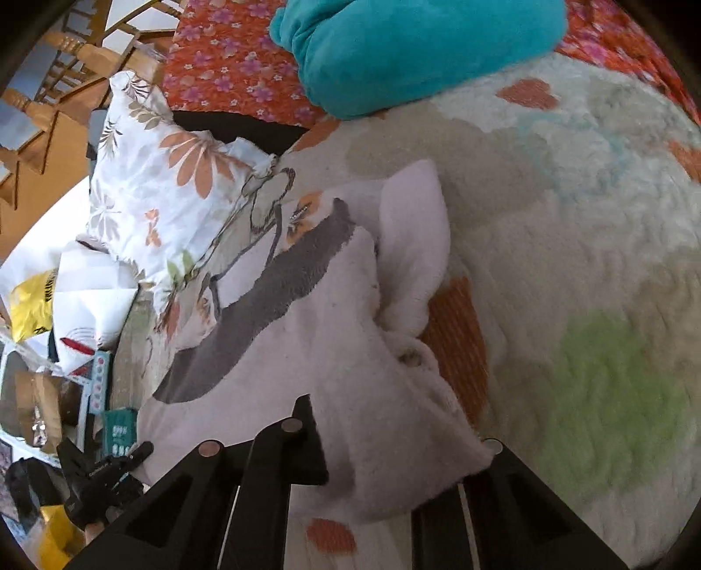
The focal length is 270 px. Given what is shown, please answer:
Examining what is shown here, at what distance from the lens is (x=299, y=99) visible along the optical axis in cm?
36.1

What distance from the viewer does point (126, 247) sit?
1.471 feet

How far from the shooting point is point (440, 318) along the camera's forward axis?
146mm

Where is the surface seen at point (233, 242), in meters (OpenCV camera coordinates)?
(-0.171, -0.088, 0.377)

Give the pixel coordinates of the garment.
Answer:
(306,350)

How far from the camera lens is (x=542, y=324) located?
0.354 ft

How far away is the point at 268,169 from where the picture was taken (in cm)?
37.4

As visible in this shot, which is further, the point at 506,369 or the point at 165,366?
the point at 165,366

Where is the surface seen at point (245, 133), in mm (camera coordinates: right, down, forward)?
(-177, -293, 384)

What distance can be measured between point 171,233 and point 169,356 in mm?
235

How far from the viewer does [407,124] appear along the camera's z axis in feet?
0.71

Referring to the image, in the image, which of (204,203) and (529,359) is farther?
(204,203)

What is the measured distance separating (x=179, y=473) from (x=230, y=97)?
0.50 m

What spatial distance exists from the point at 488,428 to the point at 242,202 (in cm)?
43.3

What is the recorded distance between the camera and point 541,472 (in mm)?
79

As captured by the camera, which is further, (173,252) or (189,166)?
(173,252)

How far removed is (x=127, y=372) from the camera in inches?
22.52

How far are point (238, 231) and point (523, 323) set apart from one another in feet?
1.26
